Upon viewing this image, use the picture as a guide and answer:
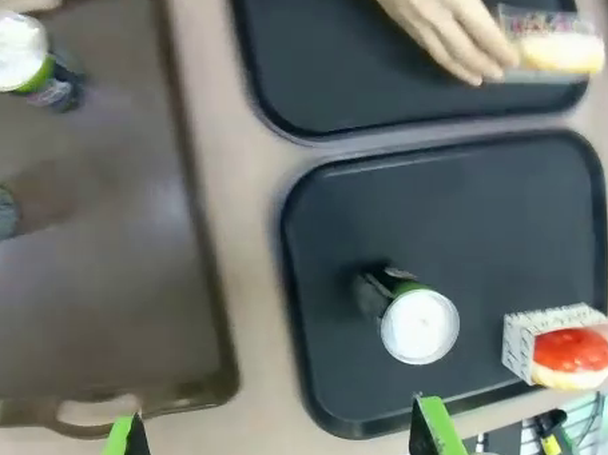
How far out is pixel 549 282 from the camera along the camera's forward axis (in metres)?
0.45

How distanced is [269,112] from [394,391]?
28.4cm

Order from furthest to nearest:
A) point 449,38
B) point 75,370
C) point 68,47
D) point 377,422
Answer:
point 377,422
point 75,370
point 68,47
point 449,38

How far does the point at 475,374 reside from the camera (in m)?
0.45

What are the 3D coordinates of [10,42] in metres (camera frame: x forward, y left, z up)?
(0.255, 0.184, 0.124)

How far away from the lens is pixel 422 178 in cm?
42.2

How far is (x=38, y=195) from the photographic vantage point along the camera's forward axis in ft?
1.25

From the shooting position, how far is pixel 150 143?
388 millimetres

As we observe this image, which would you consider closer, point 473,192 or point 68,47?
point 68,47

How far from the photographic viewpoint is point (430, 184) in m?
0.42

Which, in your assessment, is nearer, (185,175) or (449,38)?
(449,38)

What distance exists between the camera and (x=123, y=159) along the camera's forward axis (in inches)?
15.25

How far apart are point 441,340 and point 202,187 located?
0.745 feet

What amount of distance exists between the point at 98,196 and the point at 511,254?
0.38 m

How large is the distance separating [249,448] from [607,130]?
0.50 meters

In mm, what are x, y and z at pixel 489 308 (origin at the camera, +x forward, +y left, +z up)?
(447, -183, -77)

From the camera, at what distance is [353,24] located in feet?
1.30

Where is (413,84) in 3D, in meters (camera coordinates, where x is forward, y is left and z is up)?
(0.410, -0.097, 0.127)

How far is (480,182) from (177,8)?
0.31m

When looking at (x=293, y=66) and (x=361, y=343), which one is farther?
(x=361, y=343)

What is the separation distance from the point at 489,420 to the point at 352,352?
0.590ft

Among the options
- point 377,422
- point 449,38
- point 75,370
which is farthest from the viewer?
point 377,422

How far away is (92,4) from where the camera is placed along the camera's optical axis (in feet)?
1.20
